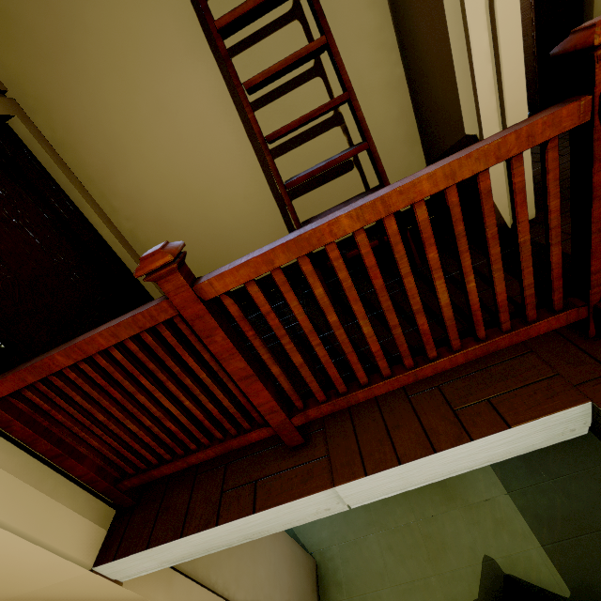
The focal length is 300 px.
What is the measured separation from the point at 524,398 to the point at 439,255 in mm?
1286

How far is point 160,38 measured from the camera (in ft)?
6.81

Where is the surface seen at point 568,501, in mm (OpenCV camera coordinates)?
(2764, 2076, 3098)

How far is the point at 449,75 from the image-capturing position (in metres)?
1.76

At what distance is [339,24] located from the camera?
210cm

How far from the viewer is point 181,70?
2168 millimetres

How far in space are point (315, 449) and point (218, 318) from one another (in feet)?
2.56

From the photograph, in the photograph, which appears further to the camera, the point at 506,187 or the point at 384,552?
the point at 384,552

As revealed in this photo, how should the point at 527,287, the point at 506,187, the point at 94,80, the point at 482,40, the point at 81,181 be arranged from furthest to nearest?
the point at 81,181 → the point at 94,80 → the point at 506,187 → the point at 482,40 → the point at 527,287

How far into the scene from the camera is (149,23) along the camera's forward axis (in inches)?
80.1

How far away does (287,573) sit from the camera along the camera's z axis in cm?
297

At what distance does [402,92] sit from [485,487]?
4188 millimetres

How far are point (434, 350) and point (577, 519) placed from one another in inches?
133

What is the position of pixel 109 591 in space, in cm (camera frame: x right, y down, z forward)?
(-97, 147, 152)

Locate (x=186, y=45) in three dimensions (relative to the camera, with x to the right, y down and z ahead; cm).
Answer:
(-80, -178, 210)

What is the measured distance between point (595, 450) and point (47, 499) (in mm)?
4897

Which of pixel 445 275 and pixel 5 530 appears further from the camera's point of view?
pixel 445 275

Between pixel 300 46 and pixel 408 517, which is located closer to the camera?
pixel 300 46

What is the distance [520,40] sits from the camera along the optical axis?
162 centimetres

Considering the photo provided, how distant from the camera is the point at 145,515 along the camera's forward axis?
1.53 m

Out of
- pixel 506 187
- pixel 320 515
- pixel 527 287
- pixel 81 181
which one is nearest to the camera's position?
pixel 527 287

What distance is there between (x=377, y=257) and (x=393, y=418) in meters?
1.60

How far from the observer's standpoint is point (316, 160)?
2510 millimetres
